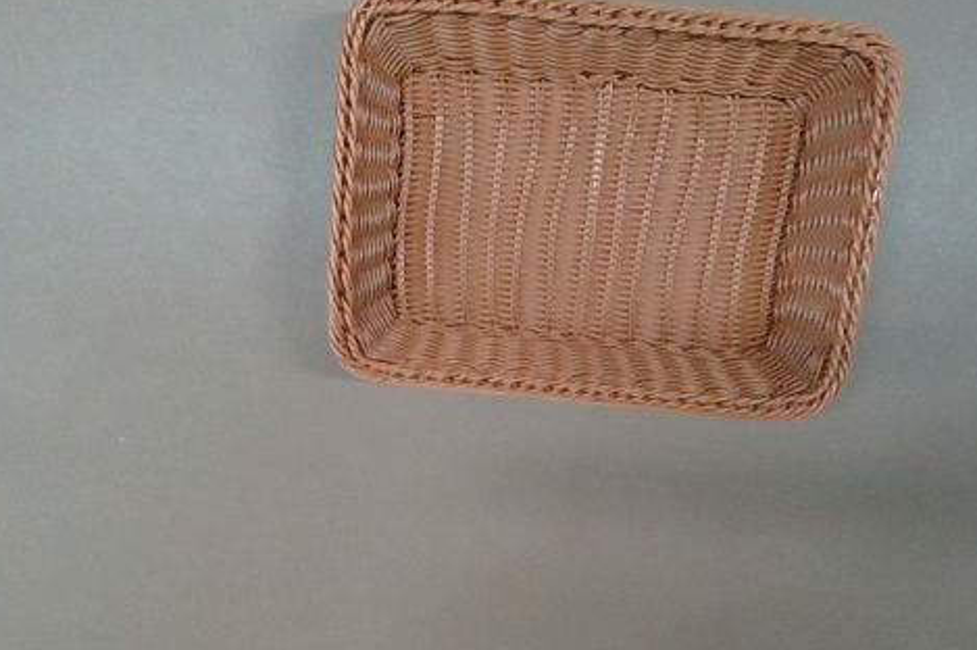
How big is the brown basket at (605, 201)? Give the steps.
Real size ≈ 34.2 cm
Opposite edges: (336, 177), (875, 227)
Size in the image = √((875 - 336)² + (227 - 177)²) = 541 px
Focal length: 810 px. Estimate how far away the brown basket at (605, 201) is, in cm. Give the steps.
Distance from the camera = focal length · real size / size in the image = 810 · 34.2 / 541 = 51.2 cm
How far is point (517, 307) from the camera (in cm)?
58.6
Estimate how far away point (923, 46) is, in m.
0.540
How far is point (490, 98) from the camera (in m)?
0.550
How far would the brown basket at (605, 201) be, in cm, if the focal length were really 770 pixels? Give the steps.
Distance from the camera = focal length · real size / size in the image = 770 · 34.2 / 541 = 48.7 cm
